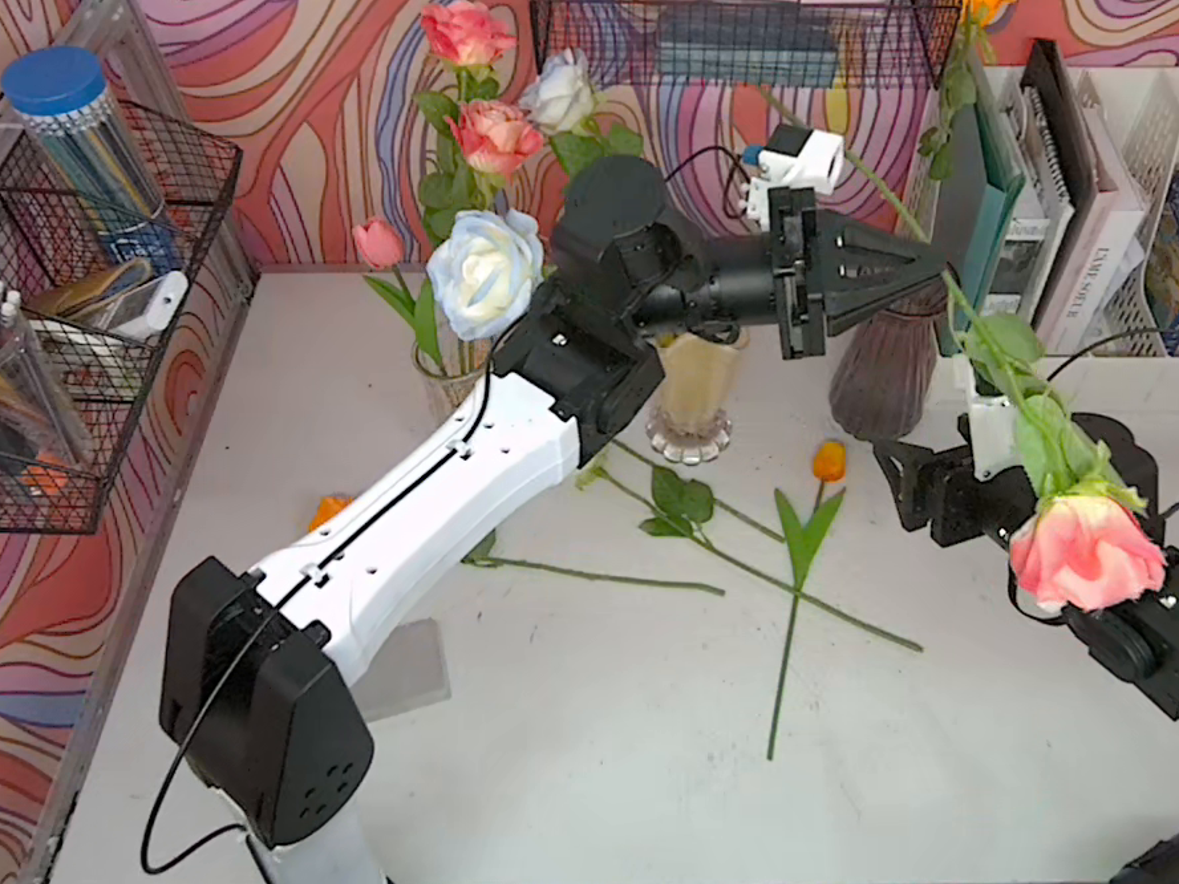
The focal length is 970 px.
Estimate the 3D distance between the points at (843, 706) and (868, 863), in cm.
12.7
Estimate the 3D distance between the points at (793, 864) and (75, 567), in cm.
70.5
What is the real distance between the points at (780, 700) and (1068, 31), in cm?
74.8
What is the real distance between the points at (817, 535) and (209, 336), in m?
0.777
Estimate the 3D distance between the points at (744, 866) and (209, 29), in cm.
95.4
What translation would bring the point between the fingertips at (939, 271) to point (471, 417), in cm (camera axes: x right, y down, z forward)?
-27.1, 8.5, -4.9
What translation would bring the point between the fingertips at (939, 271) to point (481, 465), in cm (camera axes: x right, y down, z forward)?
-26.2, 10.9, -7.0
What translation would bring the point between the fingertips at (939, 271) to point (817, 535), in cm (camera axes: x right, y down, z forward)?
-1.0, 23.1, 39.9
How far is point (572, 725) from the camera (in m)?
0.879
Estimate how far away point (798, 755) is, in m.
0.851
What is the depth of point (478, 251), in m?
0.619
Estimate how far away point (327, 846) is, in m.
0.556
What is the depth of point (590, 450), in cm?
57.2
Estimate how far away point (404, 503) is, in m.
0.495
